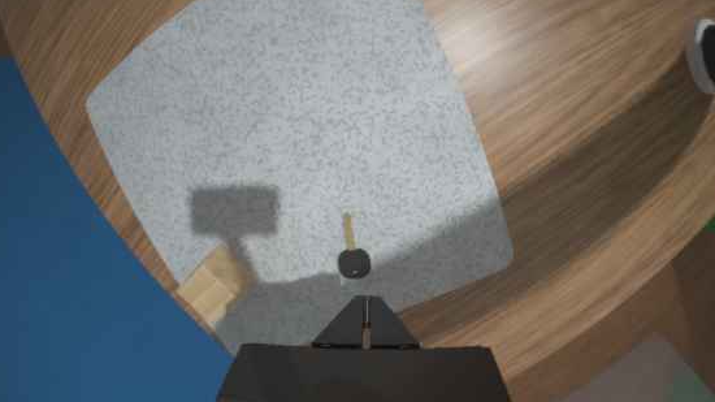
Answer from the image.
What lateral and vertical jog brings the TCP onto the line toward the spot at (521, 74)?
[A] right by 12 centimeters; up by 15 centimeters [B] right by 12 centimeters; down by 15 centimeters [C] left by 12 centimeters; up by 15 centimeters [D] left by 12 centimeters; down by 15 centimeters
A
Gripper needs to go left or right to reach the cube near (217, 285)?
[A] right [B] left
B
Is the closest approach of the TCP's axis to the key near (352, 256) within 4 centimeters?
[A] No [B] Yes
B
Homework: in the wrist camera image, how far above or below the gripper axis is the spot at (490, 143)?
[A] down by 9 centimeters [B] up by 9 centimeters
B
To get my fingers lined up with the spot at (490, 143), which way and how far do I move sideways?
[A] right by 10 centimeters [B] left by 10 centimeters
A
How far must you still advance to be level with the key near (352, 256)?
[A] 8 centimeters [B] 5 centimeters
A
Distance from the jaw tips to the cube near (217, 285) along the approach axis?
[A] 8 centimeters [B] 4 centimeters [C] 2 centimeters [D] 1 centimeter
B
